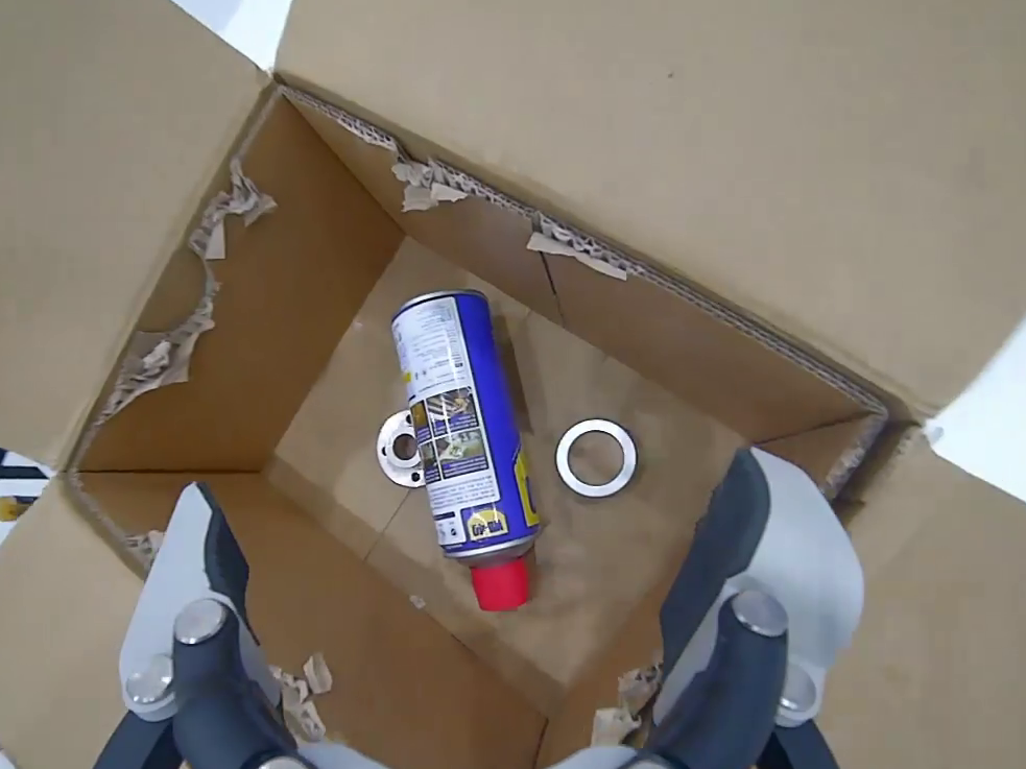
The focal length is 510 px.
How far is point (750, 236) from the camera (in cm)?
15.9
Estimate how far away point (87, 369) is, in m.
0.243
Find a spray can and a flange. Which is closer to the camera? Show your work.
Spray can: pixel (466, 424), depth ≈ 29.2 cm
Flange: pixel (397, 450), depth ≈ 37.1 cm
Compare the depths: 29.2 < 37.1
Closer to the camera: spray can
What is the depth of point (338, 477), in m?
0.383
